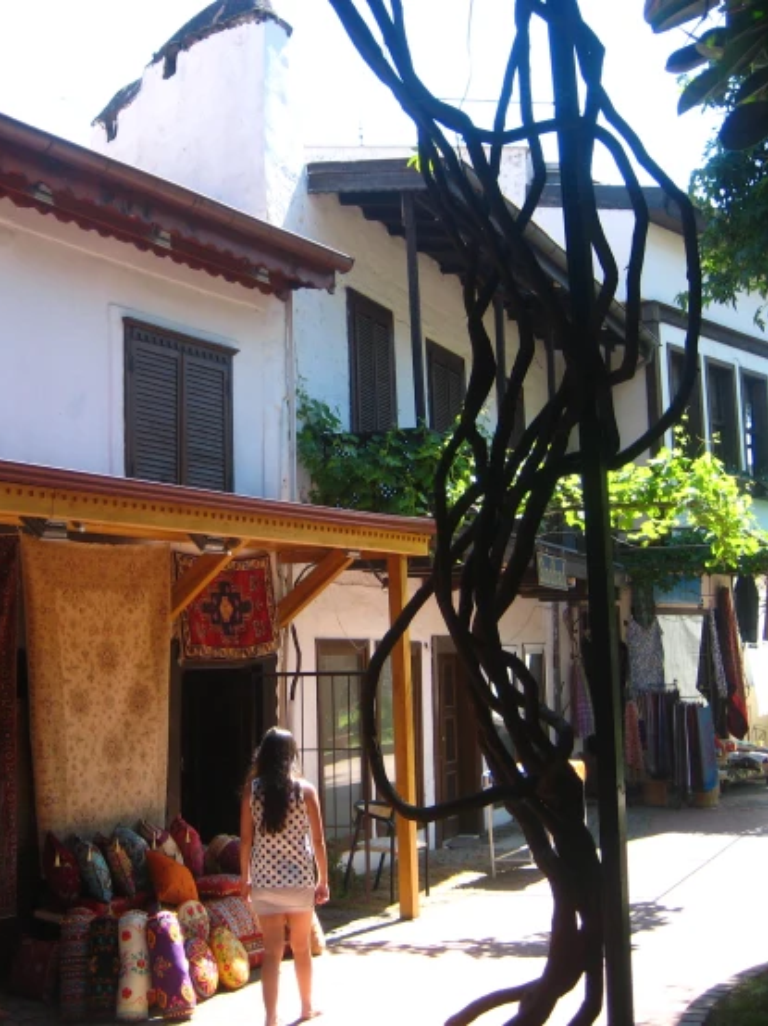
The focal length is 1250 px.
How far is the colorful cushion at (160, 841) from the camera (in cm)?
833.6
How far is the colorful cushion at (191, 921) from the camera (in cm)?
788.7
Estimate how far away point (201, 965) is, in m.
7.730
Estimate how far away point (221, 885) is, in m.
8.453
